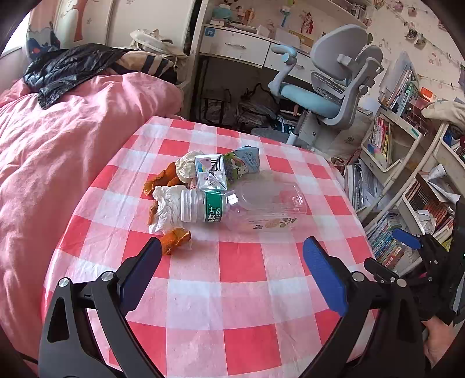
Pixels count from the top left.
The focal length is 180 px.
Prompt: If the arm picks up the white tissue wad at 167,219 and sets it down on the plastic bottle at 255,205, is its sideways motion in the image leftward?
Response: no

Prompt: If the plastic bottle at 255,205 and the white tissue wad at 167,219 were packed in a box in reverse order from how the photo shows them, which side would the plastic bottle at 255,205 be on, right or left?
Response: left

